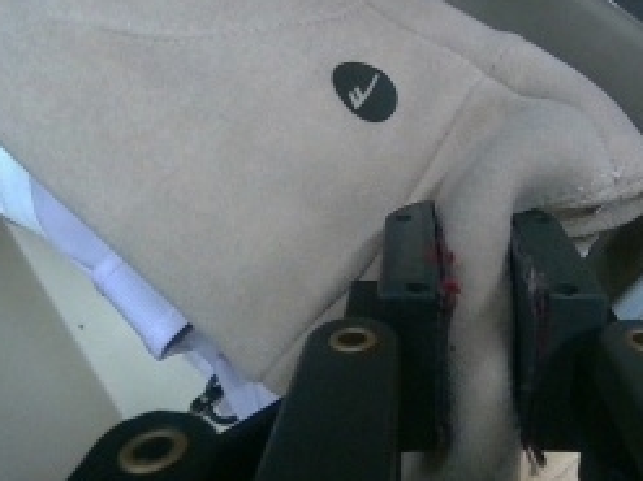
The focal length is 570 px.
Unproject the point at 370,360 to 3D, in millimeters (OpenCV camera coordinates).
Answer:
(6, 14, 67)

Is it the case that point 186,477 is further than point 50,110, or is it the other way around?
point 50,110

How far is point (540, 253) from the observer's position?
0.08m

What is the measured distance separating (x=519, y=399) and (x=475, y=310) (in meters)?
0.01

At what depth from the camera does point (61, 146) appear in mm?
109

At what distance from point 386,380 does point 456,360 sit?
0.086ft

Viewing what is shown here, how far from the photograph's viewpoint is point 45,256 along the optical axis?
240mm

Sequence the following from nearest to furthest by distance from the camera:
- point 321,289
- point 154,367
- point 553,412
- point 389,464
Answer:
point 389,464 < point 553,412 < point 321,289 < point 154,367

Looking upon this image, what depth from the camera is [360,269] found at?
0.10 m

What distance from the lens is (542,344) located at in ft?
0.24

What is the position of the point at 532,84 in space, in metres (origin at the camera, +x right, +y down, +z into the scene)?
(0.044, -0.033, 0.113)

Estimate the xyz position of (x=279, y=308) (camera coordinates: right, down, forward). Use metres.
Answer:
(-0.007, 0.012, 0.101)

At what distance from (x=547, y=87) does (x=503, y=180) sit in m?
0.03

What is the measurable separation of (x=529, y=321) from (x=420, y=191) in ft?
0.13

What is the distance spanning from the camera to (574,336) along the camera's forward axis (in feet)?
0.23

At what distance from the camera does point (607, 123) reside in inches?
4.01

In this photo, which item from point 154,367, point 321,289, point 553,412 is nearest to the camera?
point 553,412

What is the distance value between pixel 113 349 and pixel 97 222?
0.411 ft

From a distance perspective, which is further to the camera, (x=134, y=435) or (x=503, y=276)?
(x=503, y=276)

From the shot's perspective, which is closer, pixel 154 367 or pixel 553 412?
pixel 553 412

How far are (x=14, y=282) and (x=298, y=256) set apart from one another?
16.1cm

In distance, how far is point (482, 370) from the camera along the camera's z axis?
84 millimetres

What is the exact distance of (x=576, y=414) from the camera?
7.2 centimetres
